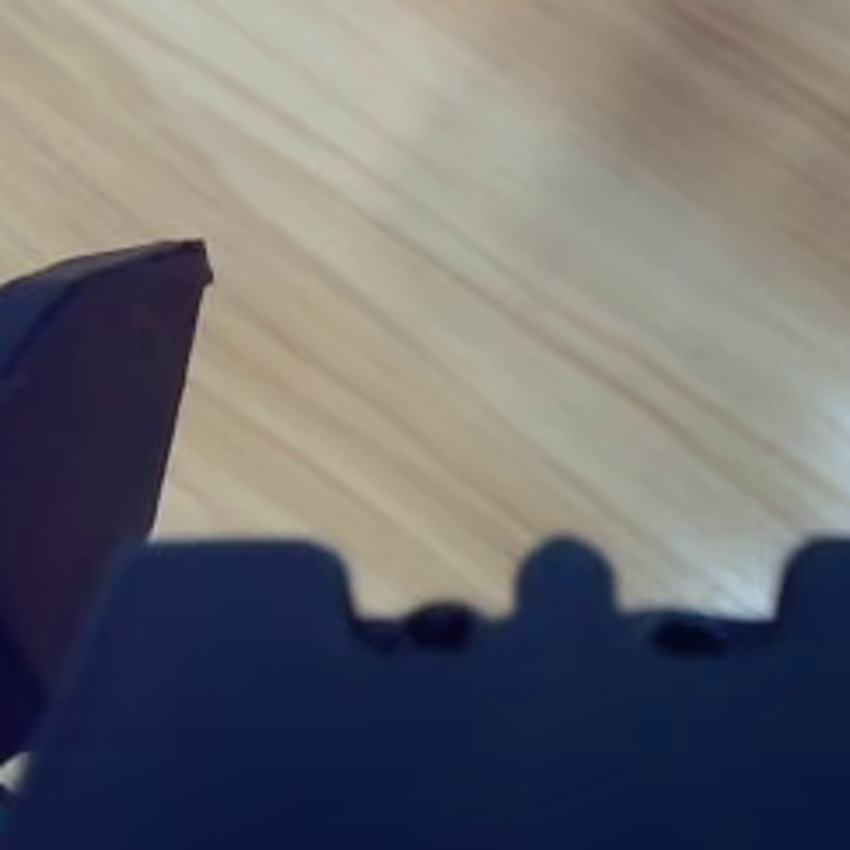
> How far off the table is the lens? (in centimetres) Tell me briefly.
It's 25.4 cm up.
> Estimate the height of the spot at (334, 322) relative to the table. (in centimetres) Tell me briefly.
Its height is 0.0 cm.
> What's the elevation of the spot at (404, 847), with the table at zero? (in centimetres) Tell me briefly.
It's 21.2 cm up.
